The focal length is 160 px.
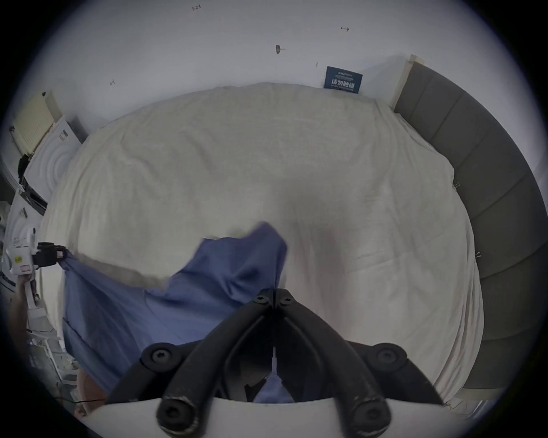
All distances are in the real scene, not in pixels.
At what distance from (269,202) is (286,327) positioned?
8.18 inches

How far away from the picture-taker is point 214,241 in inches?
8.77

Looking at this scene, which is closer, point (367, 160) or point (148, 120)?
point (367, 160)

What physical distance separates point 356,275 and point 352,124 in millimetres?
418

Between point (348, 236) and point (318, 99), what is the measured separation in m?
0.52

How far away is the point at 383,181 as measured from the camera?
0.28 metres

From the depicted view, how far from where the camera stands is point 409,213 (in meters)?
0.25

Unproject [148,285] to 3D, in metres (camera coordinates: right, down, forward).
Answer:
(-0.206, 0.109, 0.200)

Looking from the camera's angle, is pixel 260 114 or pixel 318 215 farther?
pixel 260 114

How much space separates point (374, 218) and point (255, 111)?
0.42 metres

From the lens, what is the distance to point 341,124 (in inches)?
15.07

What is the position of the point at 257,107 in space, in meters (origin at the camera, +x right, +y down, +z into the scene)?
(-0.052, -0.349, 0.426)

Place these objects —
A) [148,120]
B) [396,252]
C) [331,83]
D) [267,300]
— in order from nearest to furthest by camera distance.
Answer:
[267,300]
[396,252]
[148,120]
[331,83]

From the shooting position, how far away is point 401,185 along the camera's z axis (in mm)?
277

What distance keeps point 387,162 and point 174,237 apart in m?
0.47

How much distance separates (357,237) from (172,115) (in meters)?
0.68

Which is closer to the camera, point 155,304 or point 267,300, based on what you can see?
point 267,300

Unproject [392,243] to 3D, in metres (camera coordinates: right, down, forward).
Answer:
(0.200, 0.041, 0.226)

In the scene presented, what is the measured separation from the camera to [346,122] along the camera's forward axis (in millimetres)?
390

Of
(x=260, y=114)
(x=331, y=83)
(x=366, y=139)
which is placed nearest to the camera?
(x=366, y=139)

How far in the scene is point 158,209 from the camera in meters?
0.26

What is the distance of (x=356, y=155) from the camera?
31.8 cm

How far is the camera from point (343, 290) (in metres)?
0.20
